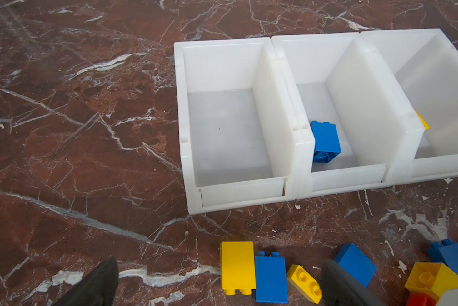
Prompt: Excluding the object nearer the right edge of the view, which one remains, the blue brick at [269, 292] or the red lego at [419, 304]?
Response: the blue brick

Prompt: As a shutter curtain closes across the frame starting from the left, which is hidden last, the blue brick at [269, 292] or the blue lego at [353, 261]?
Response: the blue lego

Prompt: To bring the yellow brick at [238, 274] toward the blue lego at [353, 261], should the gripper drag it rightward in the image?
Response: yes

